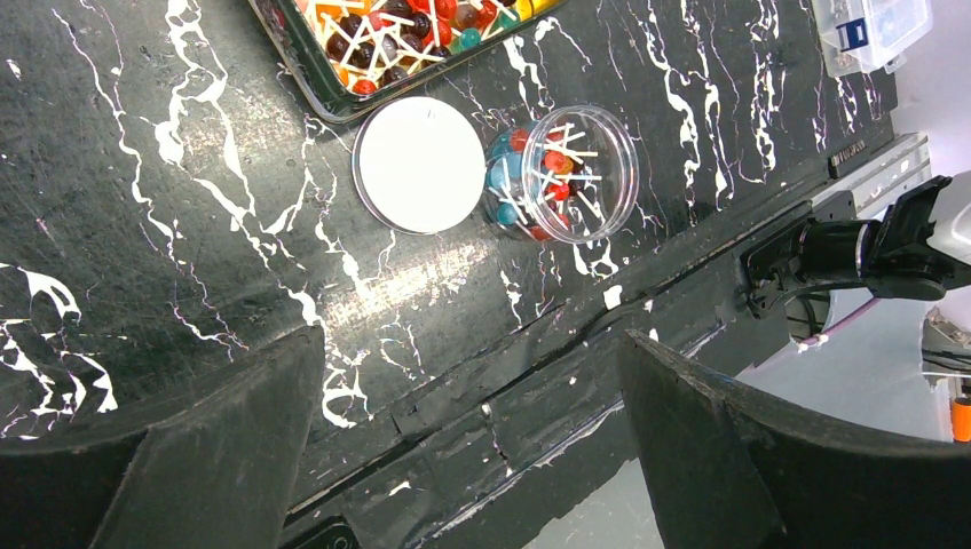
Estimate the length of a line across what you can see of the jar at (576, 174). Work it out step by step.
Actual size ≈ 9.8 cm
Edges: (486, 174), (637, 174)
Apparent size = 637 − 486 = 151 px
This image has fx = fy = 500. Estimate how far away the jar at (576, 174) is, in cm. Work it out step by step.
Distance = focal length × actual size / apparent size = 500 × 9.8 / 151 = 32.5 cm
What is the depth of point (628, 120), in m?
0.392
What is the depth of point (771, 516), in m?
0.073
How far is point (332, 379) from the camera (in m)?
0.294
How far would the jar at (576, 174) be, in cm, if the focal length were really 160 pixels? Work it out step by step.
Distance = focal length × actual size / apparent size = 160 × 9.8 / 151 = 10.4 cm
